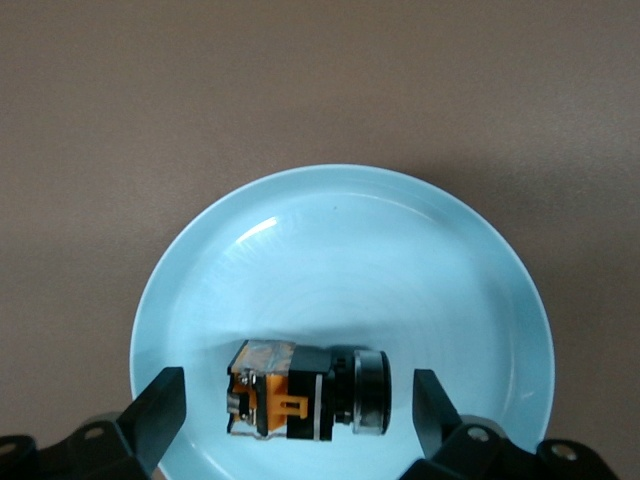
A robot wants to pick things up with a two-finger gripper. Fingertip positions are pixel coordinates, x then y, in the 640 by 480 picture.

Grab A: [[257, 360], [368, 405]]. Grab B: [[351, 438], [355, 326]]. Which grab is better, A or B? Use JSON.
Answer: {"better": "B", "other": "too_narrow"}

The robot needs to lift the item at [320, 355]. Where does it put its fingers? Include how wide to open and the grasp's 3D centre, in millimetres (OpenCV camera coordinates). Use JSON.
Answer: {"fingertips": [[324, 304], [330, 453]], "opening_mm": 72, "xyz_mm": [2, 62, 175]}

